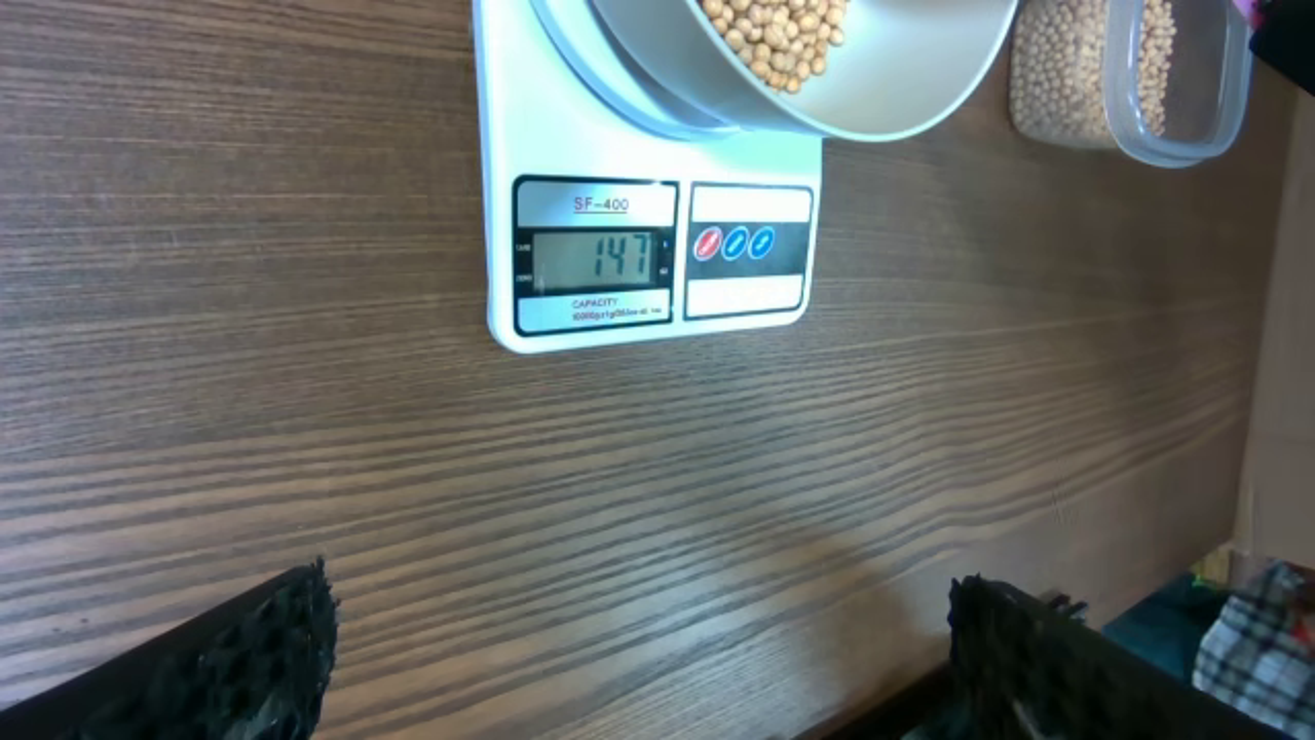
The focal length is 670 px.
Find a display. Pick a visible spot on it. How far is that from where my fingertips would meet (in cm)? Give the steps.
Where the fingertips would meet: pixel (652, 608), depth ≈ 9.5 cm
Display: pixel (582, 257), depth ≈ 24.1 cm
Forward = object depth - fingertip depth = 24.1 - 9.5 = 14.6 cm
Right of the fingertips ≈ -2.7 cm
Down from the fingertips ≈ -7.5 cm
Distance = sqrt(forward^2 + right^2 + down^2) = sqrt(14.6^2 + (-2.7)^2 + (-7.5)^2) = 16.6 cm
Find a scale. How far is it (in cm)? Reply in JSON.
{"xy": [650, 204], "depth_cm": 25.1}
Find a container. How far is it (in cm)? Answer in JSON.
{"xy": [1131, 70], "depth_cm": 33.6}
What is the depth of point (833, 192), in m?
0.331
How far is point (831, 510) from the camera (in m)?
0.364
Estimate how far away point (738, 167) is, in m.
0.269
